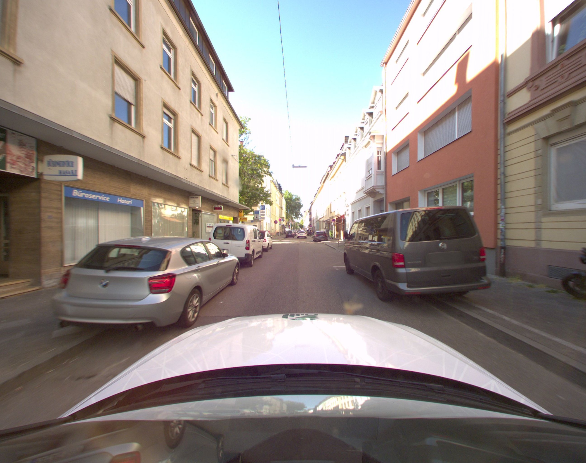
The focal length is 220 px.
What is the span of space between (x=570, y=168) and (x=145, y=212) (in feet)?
41.5

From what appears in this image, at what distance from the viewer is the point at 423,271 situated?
161 inches

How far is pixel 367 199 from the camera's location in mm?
18416

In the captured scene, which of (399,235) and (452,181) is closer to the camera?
(399,235)

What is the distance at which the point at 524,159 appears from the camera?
561cm

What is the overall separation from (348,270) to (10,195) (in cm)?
950

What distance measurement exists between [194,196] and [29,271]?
7.14 meters

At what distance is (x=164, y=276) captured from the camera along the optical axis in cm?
329

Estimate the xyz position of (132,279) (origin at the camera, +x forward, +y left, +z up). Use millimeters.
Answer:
(2979, 2232, -659)

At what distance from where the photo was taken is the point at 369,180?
15679mm

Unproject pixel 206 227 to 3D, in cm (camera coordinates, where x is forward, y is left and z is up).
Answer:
(1463, 602, 20)

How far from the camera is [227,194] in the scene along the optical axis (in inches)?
736

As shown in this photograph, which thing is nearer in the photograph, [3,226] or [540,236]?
[540,236]

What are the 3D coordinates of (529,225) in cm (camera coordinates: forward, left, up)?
(553, -585, 12)

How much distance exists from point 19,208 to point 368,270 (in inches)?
336

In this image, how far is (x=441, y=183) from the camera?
874 cm

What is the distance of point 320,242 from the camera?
27098 mm

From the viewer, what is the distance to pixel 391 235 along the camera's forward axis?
13.9ft

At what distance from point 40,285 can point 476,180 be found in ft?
40.2

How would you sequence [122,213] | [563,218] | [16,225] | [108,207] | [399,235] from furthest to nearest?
[122,213] → [108,207] → [16,225] → [563,218] → [399,235]

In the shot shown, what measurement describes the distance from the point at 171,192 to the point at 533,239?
1296 centimetres

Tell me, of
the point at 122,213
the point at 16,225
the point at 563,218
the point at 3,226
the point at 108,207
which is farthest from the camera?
the point at 122,213

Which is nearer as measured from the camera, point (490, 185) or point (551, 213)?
point (551, 213)
